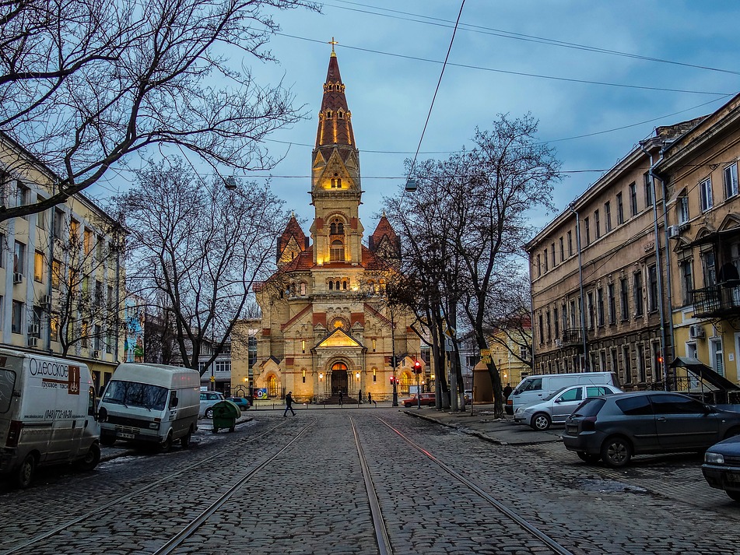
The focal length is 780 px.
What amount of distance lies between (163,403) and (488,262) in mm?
17277

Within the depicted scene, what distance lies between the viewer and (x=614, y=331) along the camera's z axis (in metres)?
38.8

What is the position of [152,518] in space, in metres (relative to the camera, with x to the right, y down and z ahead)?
(-2.77, 3.07, 9.93)

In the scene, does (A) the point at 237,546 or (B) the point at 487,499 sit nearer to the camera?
(A) the point at 237,546

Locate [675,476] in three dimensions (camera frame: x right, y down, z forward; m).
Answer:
(5.63, 3.67, 14.42)

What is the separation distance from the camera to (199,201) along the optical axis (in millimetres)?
35528

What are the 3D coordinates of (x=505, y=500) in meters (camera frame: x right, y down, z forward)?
(1.93, 3.18, 11.15)

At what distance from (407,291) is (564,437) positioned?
26.3m

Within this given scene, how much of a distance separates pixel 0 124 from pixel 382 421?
31766 millimetres

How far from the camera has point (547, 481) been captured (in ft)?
45.5

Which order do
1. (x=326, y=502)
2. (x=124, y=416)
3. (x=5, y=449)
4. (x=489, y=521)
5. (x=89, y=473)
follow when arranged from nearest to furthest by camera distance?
(x=489, y=521)
(x=326, y=502)
(x=5, y=449)
(x=89, y=473)
(x=124, y=416)

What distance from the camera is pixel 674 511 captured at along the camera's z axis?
34.1 ft

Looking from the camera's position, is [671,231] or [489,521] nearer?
[489,521]

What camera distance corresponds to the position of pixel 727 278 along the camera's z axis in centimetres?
2724

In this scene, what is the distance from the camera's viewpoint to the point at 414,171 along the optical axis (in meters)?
35.1

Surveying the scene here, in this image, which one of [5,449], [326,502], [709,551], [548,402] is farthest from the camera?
[548,402]

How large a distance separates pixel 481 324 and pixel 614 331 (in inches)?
338

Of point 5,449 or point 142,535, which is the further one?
point 5,449

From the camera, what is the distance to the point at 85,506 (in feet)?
37.4

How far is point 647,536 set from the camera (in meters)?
8.47

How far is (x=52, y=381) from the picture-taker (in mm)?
15105

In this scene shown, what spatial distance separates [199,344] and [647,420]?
26.3 meters

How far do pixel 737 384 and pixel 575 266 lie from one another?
1863 cm
